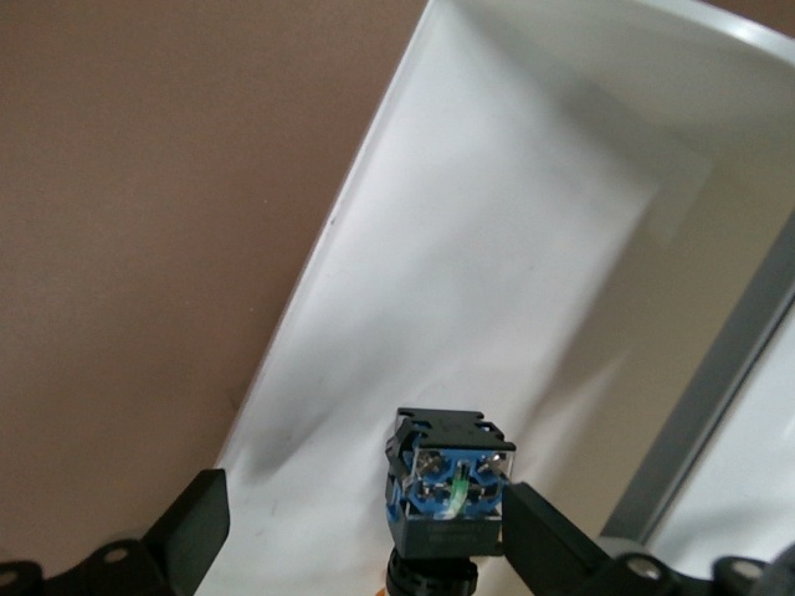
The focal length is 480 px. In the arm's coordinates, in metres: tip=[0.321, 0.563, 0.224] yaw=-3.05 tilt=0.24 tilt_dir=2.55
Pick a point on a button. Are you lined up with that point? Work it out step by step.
Button: at (450, 478)
Spot straight below the gripper: (366, 462)
Offset right in the image ≈ 0.022 m
Offset up in the image ≈ 0.010 m (measured in the arm's xy plane; from this camera angle, the point appears below the landing spot)
Image right, in the arm's axes = (cos(yaw), sin(yaw)) = (cos(-3.05), sin(-3.05)) = (-0.996, -0.091)
Image up, in the arm's axes = (-sin(yaw), cos(yaw)) = (0.091, -0.996)
Move = offset right × image right + offset up × image up = 0.022 × (-0.996, -0.091) + 0.010 × (0.091, -0.996) = (-0.021, -0.012) m
Target = tip + move = (0.321, 0.563) + (-0.021, -0.012) = (0.300, 0.551) m
Length of the move = √((-0.021)² + (-0.012)²) = 0.024 m
Lined up (within 0.02 m)? 0.024 ≥ 0.02, so no
